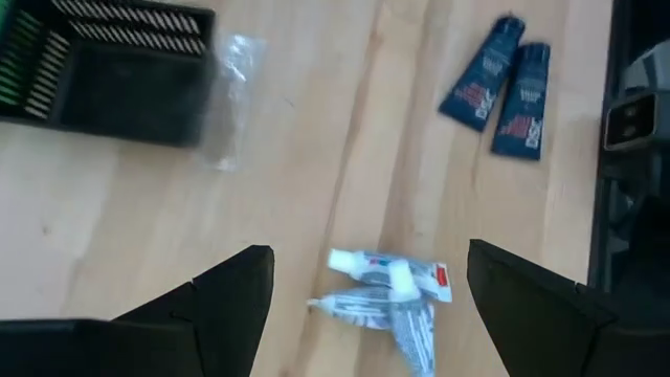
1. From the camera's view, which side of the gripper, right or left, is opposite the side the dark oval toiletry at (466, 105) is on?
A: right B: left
B
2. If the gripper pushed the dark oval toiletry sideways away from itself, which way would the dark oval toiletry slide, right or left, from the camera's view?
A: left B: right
B
